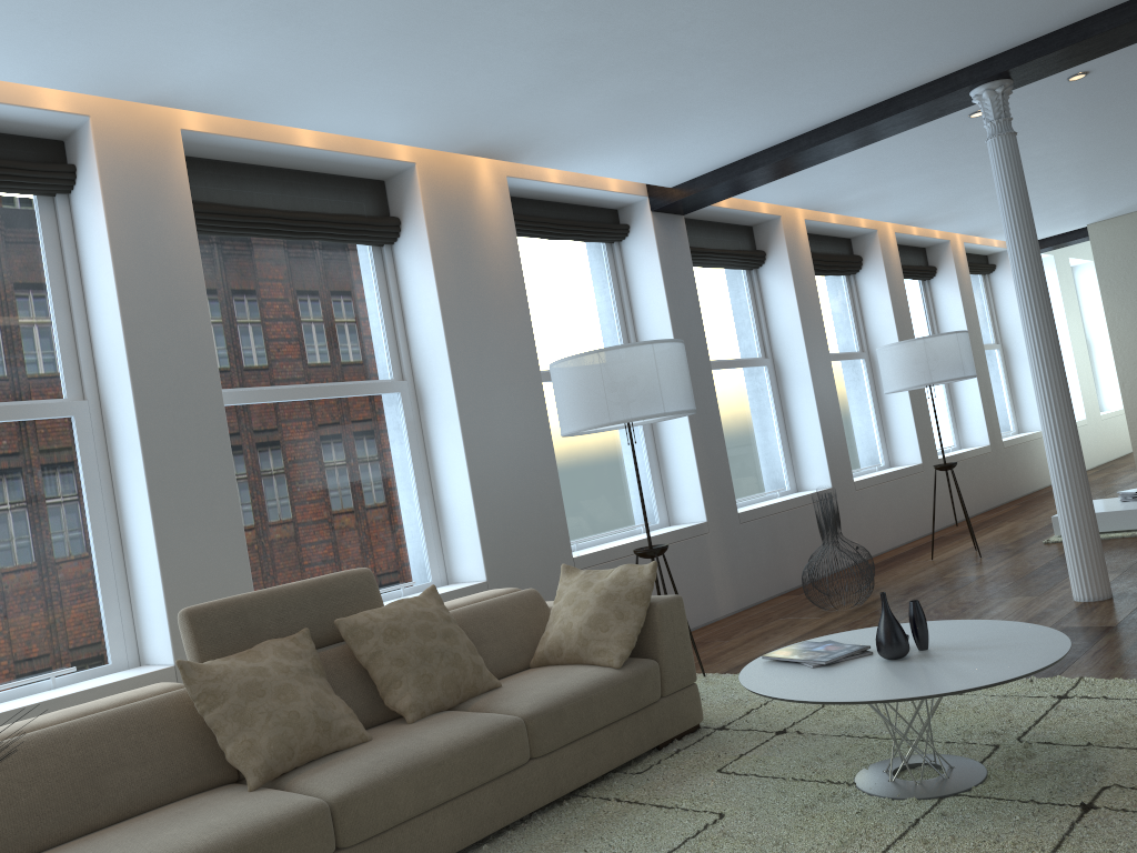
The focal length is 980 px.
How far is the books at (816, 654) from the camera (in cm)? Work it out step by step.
Endpoints: (774, 660), (868, 645)
Real span ~ 32.5 cm
Apparent span = sqrt((868 - 774)**2 + (660 - 645)**2) = 95 px
Distance from the camera = focal length * real span / apparent span = 980 * 32.5 / 95 = 335.3 cm
